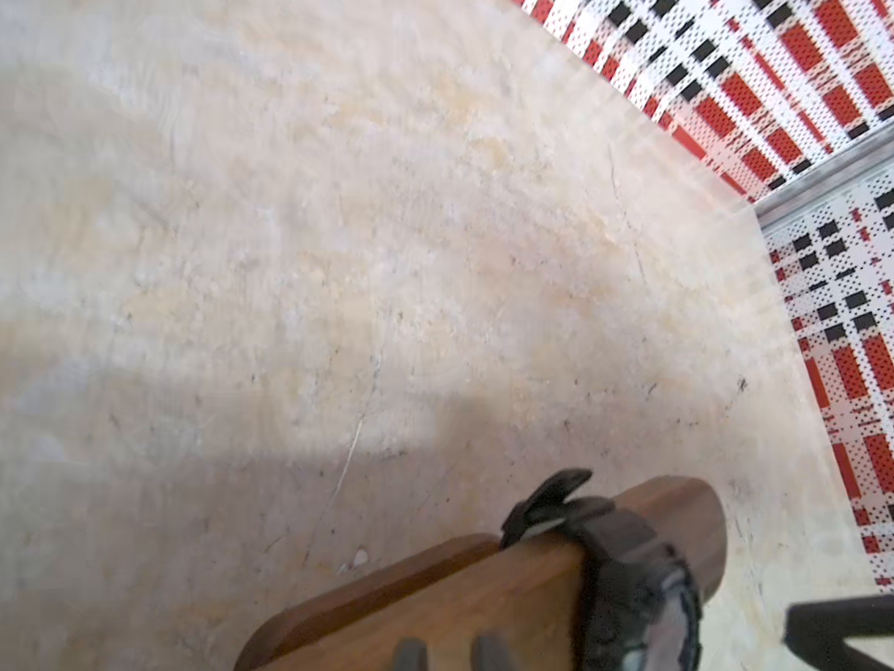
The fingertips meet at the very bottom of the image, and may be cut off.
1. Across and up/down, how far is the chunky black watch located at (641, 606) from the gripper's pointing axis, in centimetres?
5.4 cm to the right; 2.5 cm down
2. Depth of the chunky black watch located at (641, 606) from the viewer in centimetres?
Approximately 13.6 cm
